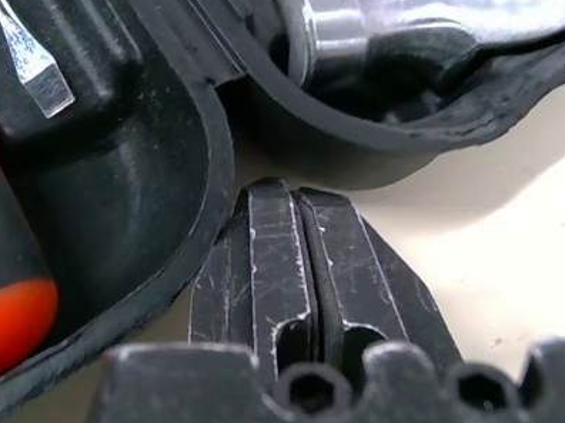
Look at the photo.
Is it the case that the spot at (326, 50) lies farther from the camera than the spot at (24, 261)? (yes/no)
yes
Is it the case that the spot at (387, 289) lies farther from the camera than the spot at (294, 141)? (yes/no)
no
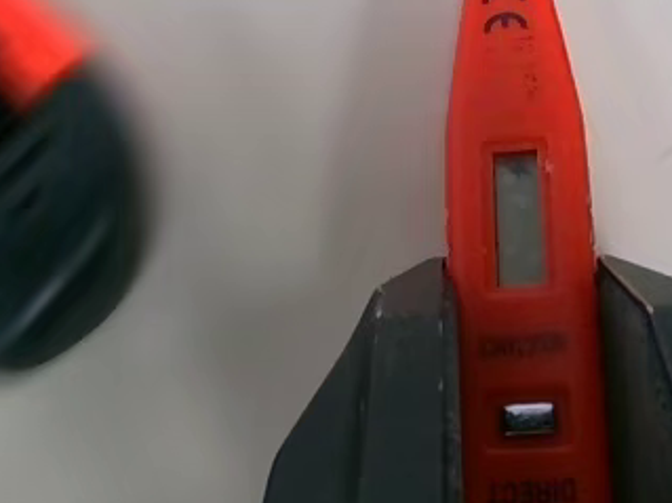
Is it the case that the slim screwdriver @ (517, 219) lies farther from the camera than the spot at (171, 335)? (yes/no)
no
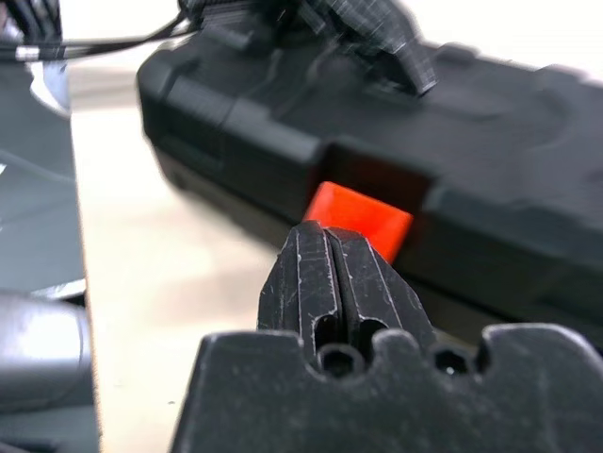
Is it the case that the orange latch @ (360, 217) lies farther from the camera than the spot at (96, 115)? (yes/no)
no
